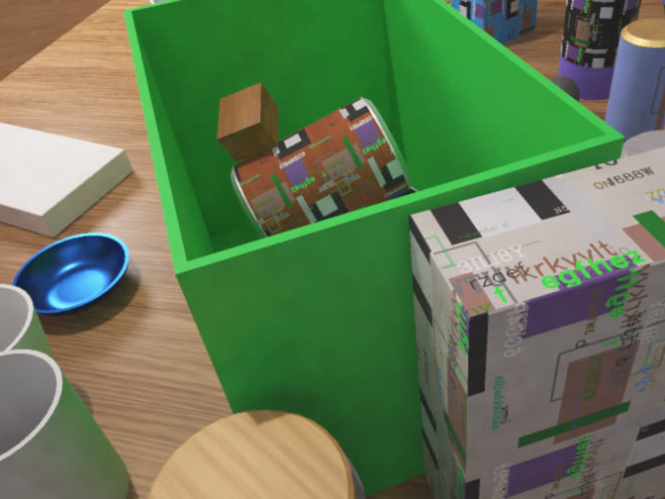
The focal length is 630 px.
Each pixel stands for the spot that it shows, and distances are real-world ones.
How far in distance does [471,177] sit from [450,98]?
0.185m

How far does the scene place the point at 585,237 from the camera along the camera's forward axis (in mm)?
236

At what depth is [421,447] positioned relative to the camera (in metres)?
0.382

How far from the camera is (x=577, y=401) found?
0.269 m

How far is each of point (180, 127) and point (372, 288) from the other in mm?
307

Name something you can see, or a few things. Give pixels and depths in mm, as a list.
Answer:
- box (21, 174): 684 mm
- bowl (73, 273): 591 mm
- can (323, 171): 416 mm

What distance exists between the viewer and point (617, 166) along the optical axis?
0.265 meters

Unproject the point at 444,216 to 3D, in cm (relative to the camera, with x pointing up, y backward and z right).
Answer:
(1.4, -25.5, 4.6)

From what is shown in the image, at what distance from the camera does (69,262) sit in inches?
23.55

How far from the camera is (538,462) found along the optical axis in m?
0.296

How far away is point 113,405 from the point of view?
0.478 m

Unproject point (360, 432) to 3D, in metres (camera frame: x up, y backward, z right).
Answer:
(-0.101, -0.351, 0.016)

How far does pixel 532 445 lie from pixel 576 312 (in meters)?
0.086

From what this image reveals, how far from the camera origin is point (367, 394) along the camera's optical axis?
0.331 metres

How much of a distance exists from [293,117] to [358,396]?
0.298 meters

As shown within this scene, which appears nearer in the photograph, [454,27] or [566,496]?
[566,496]
